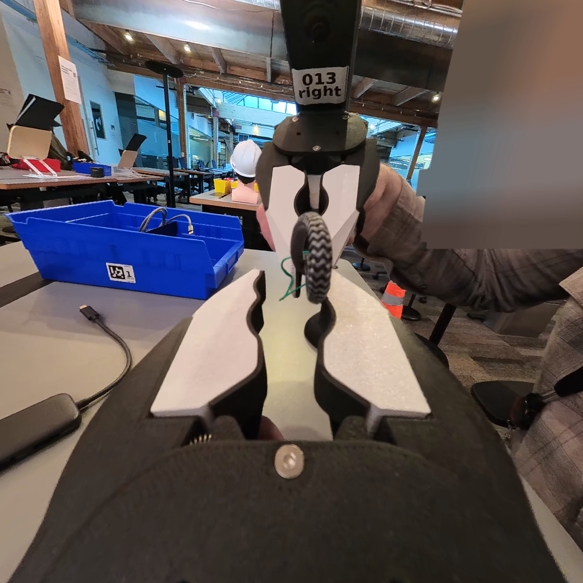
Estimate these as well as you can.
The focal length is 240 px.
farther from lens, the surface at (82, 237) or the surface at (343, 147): surface at (82, 237)
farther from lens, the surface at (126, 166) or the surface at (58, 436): surface at (126, 166)
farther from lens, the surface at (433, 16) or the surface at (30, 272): surface at (433, 16)
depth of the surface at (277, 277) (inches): 20.8
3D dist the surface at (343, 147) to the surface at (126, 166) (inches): 148.7
